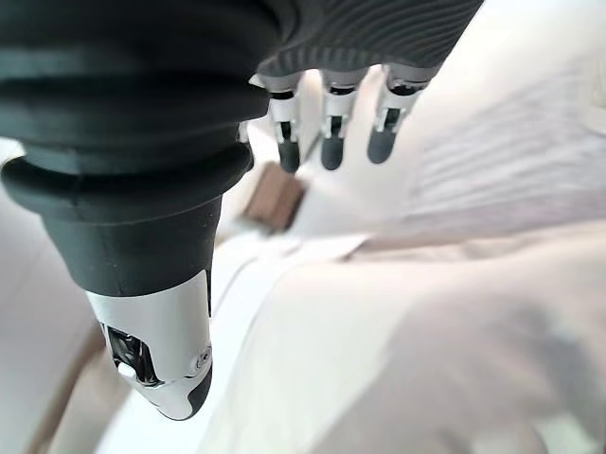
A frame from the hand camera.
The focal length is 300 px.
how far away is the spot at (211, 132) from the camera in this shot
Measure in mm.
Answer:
Approx. 70 mm
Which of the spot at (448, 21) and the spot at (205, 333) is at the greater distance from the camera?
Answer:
The spot at (205, 333)
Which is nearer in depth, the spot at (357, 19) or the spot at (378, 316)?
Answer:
The spot at (357, 19)
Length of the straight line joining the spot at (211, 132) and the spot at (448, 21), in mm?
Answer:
Approx. 80 mm
